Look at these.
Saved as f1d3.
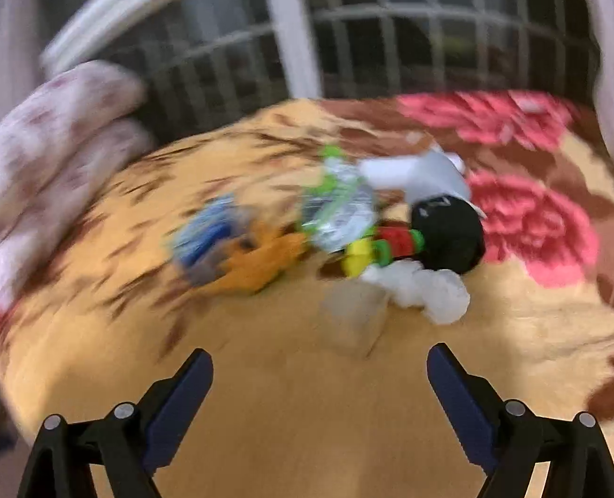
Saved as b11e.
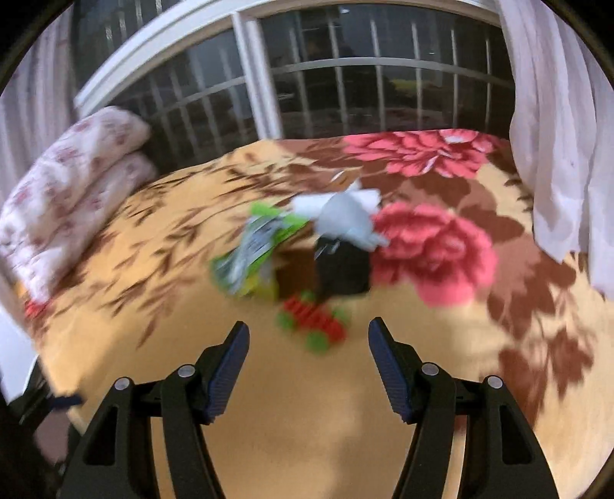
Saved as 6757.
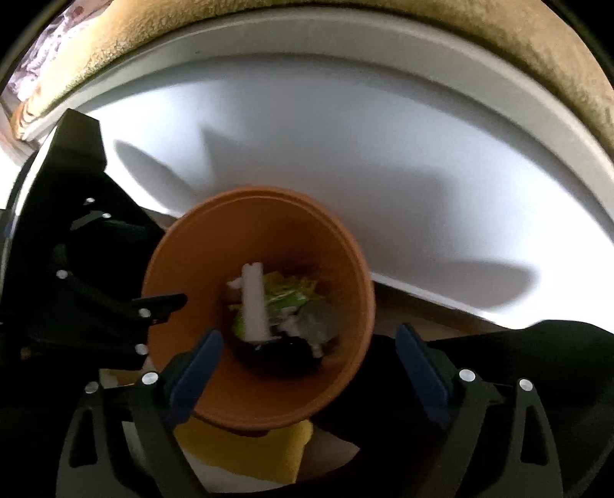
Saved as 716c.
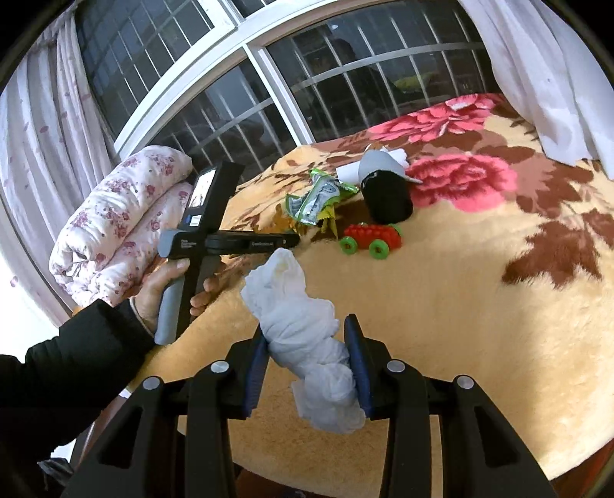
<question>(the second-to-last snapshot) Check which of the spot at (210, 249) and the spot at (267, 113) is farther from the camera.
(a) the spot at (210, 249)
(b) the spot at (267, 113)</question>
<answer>a</answer>
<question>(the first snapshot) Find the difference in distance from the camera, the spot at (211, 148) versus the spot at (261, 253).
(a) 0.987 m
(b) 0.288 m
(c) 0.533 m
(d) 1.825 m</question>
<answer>b</answer>
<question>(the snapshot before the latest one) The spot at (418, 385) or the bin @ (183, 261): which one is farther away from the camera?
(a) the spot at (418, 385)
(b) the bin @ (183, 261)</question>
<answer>b</answer>
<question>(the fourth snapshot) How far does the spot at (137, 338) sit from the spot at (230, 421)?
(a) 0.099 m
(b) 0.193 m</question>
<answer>b</answer>
